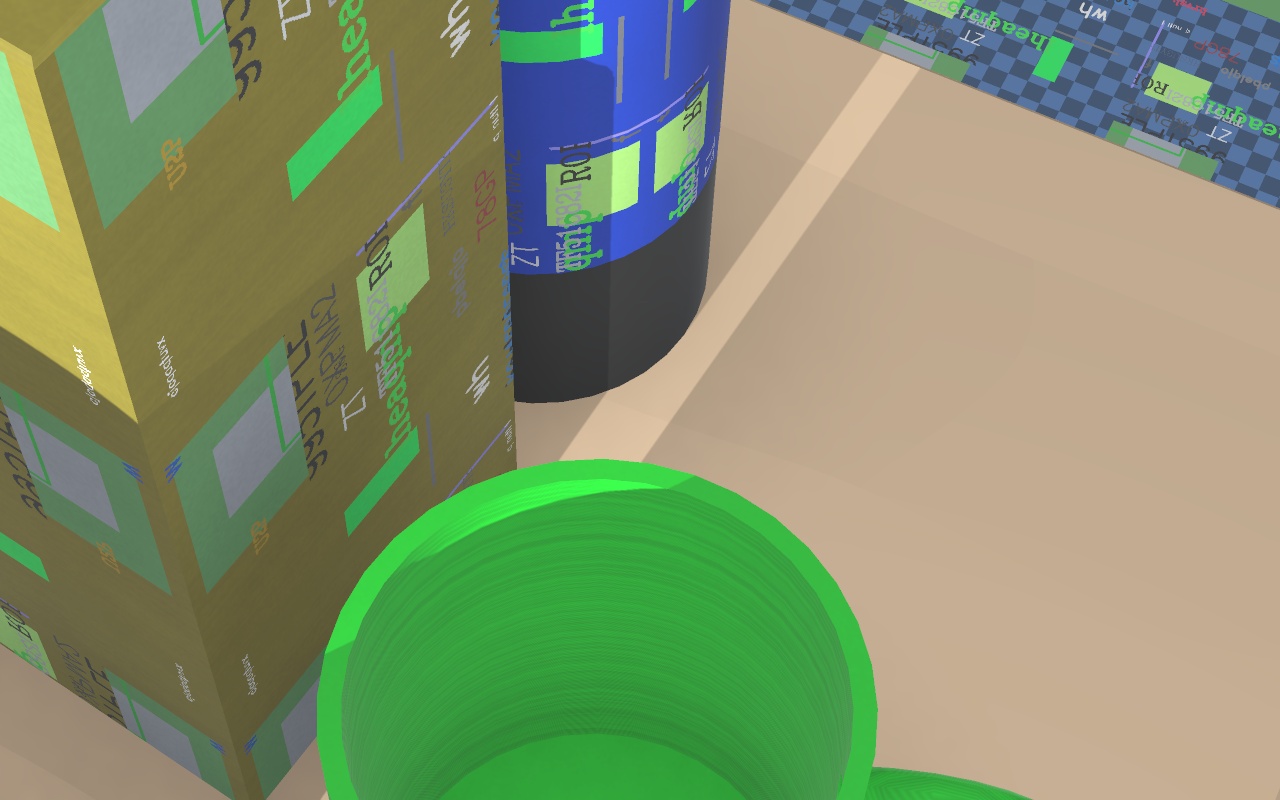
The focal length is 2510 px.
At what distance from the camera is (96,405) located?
29.0cm

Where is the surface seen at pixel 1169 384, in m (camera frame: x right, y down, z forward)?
(0.092, -0.003, 0.435)

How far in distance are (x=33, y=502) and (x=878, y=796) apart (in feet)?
0.388

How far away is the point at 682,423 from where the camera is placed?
1.407 feet

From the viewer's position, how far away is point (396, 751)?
0.355 meters

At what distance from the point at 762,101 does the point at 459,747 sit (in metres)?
0.146

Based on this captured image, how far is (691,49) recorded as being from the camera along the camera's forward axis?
1.199 feet

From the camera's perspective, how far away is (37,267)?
0.879 feet

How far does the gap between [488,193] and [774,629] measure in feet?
0.233

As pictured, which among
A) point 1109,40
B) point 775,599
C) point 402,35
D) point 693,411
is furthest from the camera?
point 1109,40

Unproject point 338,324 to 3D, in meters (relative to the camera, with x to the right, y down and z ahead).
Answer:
(-0.039, -0.010, 0.321)

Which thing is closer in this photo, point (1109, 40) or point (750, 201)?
point (750, 201)

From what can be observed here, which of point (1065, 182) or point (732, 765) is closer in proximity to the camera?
point (732, 765)

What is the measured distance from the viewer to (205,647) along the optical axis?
1.109 feet

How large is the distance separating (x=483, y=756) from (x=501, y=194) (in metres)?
0.094

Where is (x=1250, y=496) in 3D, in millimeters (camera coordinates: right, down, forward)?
(103, 16, 424)

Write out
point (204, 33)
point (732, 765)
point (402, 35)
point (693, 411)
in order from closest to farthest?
point (204, 33)
point (402, 35)
point (732, 765)
point (693, 411)

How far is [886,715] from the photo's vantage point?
402mm

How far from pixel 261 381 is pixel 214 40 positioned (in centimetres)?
6.3

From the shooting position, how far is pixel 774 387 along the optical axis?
43.3 cm

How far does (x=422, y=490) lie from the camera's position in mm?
381

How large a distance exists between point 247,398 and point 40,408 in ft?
0.081

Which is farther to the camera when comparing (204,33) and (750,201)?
(750,201)
